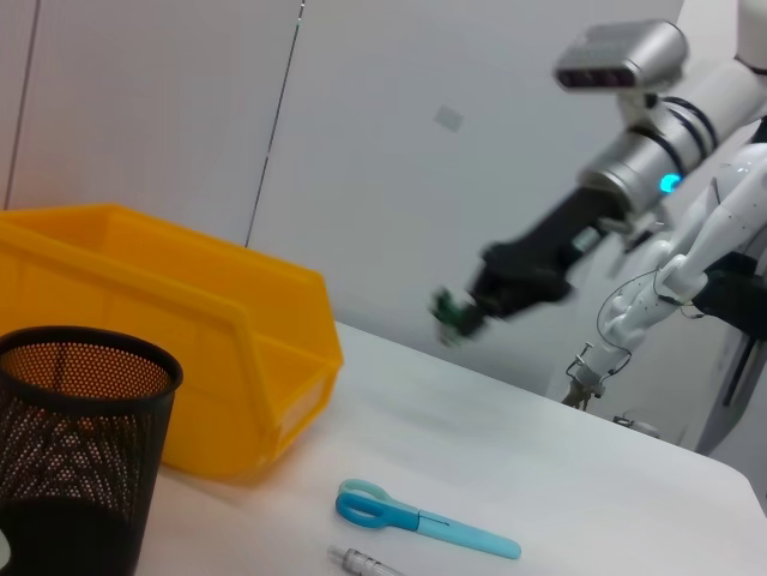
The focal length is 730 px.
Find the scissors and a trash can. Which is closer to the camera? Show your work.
Scissors: pixel (363, 503), depth: about 46.7 cm
Trash can: pixel (97, 491), depth: about 31.9 cm
Compare the depths: 31.9 < 46.7
Answer: trash can
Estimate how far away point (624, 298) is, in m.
1.94
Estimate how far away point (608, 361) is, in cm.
193.3
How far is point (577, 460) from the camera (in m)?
0.65
